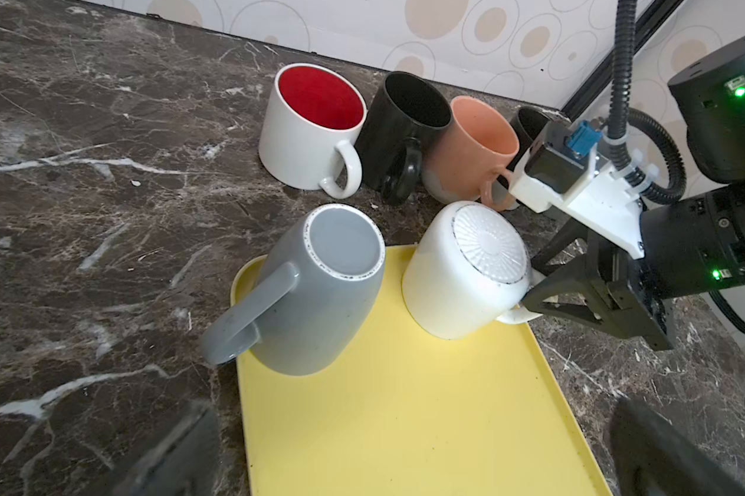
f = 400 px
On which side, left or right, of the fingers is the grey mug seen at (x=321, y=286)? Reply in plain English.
The lateral correction needed for the grey mug seen at (x=321, y=286) is to the left.

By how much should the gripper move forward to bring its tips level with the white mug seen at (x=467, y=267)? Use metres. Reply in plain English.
Only counting the approach direction, the white mug seen at (x=467, y=267) is forward of the fingertip plane by 0.184 m.

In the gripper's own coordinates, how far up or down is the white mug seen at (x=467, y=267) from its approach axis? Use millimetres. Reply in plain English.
The up/down offset of the white mug seen at (x=467, y=267) from the tool axis, in the tool frame, is 89 mm down.

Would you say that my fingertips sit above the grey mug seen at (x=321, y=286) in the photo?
No.

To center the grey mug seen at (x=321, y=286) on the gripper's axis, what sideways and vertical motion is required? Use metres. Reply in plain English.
In the gripper frame, pointing the fingers straight at the grey mug seen at (x=321, y=286) calls for a shift of 0.051 m to the left and 0.052 m down.

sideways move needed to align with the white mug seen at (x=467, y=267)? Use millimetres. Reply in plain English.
With respect to the gripper tips, the lateral displacement of the white mug seen at (x=467, y=267) is 42 mm to the right.

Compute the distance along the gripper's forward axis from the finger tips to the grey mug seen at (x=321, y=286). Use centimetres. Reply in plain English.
The approach depth from the fingertips to the grey mug seen at (x=321, y=286) is about 11.7 cm.

